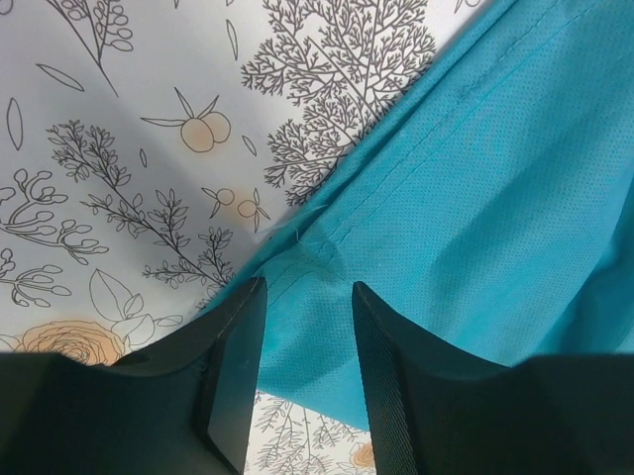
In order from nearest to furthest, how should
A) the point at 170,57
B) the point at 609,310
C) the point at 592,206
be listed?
the point at 170,57
the point at 592,206
the point at 609,310

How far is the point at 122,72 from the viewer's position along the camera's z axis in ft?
0.34

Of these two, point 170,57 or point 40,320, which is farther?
point 40,320

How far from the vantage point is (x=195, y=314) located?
0.16m

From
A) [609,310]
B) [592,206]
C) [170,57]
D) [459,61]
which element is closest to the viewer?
[170,57]

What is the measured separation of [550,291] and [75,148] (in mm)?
197

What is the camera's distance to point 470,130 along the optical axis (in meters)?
0.13

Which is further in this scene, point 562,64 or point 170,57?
point 562,64

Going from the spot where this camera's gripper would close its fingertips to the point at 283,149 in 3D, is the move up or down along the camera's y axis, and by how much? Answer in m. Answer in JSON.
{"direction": "up", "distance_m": 0.048}

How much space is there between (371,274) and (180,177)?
0.276 ft

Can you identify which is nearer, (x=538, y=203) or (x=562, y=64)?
(x=562, y=64)

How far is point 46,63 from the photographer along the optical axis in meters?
0.10

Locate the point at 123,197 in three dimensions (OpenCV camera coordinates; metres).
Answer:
(-0.059, -0.014, 0.122)

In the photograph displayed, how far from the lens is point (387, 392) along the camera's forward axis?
7.6 cm

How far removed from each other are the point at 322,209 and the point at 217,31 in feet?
0.21

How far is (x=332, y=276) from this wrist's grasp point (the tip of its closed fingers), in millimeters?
15

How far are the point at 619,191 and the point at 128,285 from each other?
191 millimetres

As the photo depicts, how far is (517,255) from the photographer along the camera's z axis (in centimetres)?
16.0

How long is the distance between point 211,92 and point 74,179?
49mm

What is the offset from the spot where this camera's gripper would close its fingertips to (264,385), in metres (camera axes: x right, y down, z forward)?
(-0.019, 0.048, 0.028)

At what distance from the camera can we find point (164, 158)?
0.12 meters

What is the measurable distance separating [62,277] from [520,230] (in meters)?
0.17

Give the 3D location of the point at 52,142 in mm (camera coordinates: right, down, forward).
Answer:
(-72, -28, 108)

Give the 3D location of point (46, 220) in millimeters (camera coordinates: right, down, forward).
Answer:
(-82, -6, 119)

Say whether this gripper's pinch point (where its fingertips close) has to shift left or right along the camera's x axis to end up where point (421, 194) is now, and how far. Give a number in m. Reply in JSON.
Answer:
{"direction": "right", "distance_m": 0.044}

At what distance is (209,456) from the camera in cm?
7.4

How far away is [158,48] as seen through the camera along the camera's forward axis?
102 millimetres
